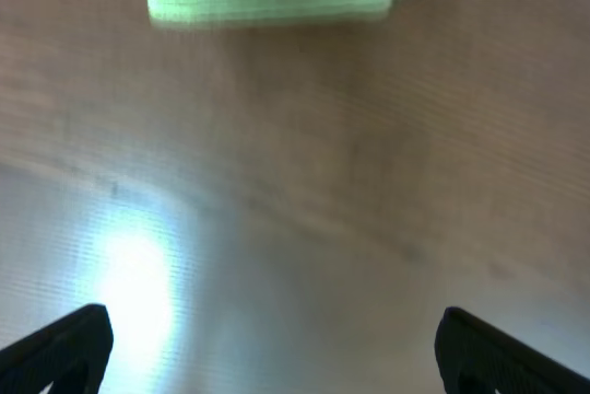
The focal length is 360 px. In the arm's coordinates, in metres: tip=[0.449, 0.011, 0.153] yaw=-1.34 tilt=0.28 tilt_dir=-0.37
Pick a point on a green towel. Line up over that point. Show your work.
Green towel: at (174, 15)
Spot straight below the gripper: (232, 195)
Offset right in the image ≈ -0.034 m
Offset up in the image ≈ 0.113 m
Image right, in the arm's axes = (cos(yaw), sin(yaw)) = (cos(-1.34), sin(-1.34)) = (0.229, -0.973)
Image up, in the arm's axes = (-sin(yaw), cos(yaw)) = (0.973, 0.229)
Move = offset right × image right + offset up × image up = -0.034 × (0.229, -0.973) + 0.113 × (0.973, 0.229) = (0.102, 0.059) m
New position = tip + move = (0.449, 0.011) + (0.102, 0.059) = (0.551, 0.070) m
Length of the move = √(0.102² + 0.059²) = 0.118 m
Lined up before moving (within 0.02 m)? 0.118 ≥ 0.02, so no
